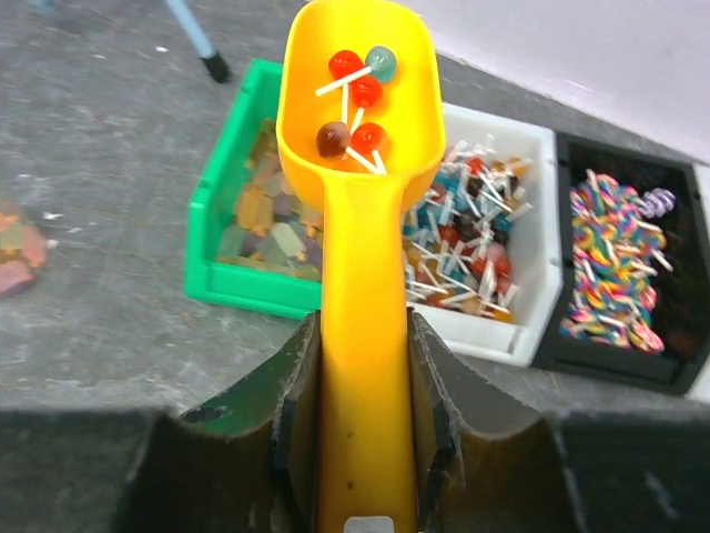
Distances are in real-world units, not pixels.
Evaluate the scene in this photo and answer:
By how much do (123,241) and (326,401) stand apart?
31.0 cm

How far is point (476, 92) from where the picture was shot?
50.0 centimetres

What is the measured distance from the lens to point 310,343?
0.374 ft

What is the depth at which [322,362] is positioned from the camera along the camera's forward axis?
11.5 centimetres

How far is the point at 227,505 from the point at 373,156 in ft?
0.494

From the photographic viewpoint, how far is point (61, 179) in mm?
387

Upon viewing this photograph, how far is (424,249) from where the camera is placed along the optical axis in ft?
1.206

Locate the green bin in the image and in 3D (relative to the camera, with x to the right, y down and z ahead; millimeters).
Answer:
[249, 294], at (-70, 19, 321)

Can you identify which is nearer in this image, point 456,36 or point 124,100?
point 124,100

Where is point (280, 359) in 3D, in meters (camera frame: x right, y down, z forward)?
(-0.016, 0.020, 0.104)

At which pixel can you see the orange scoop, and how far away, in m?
(364,255), 0.131 m

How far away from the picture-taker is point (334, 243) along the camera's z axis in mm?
134

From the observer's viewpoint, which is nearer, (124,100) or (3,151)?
(3,151)

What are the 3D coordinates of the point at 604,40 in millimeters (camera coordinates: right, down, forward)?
(250, -226, 469)

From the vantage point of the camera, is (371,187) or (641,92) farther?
(641,92)

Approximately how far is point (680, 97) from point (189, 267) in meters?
0.503

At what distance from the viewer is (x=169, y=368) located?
0.327 metres

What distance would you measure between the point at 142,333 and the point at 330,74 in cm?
23.0

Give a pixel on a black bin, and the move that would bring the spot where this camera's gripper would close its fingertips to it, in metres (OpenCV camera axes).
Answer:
(626,156), offset (0.216, -0.106, 0.229)

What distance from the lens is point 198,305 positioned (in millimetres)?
351
